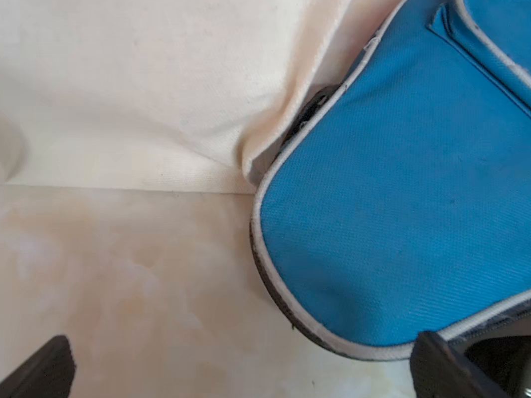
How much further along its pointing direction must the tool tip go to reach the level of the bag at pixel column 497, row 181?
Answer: 0.062 metres
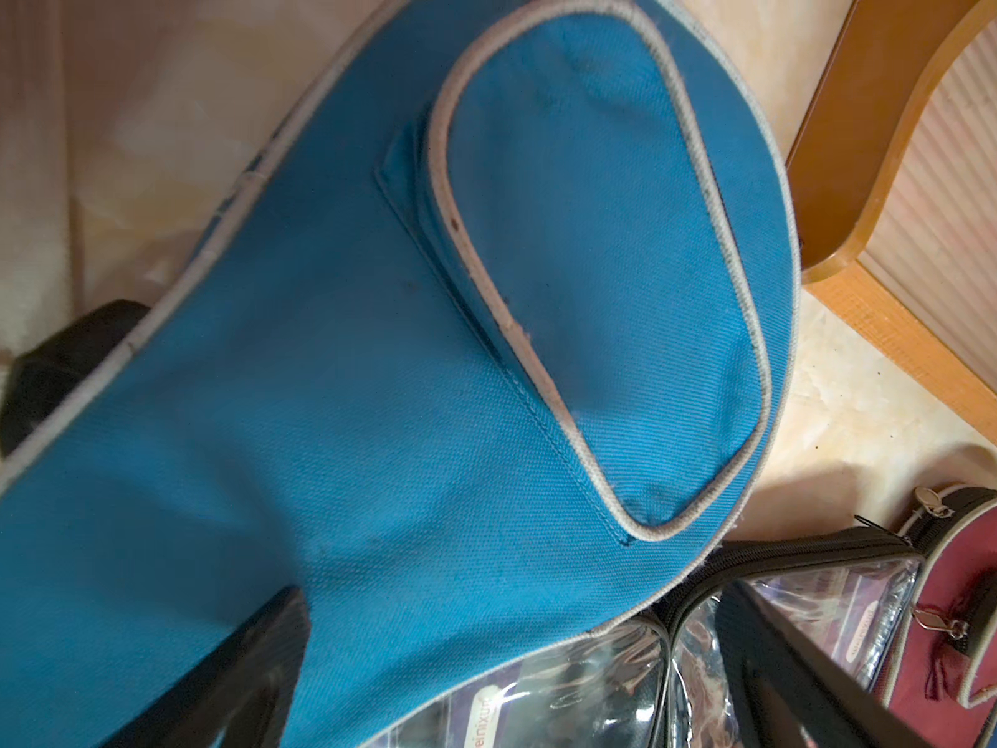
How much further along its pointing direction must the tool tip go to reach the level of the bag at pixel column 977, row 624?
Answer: 0.093 metres
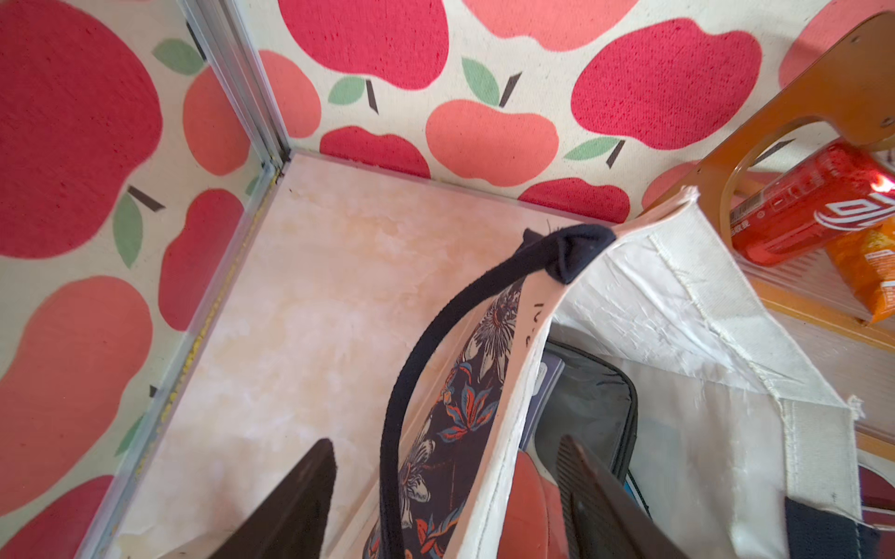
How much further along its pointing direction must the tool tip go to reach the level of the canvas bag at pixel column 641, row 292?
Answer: 0.131 metres
